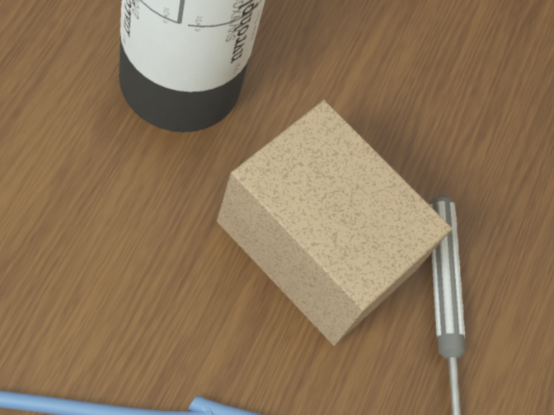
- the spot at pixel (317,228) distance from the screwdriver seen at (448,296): 82 mm
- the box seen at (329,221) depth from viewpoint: 416 mm
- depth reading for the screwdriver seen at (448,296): 458 mm
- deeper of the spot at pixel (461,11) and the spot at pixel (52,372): The spot at pixel (461,11)
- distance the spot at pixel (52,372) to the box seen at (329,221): 134 mm
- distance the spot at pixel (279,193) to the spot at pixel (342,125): 44 mm
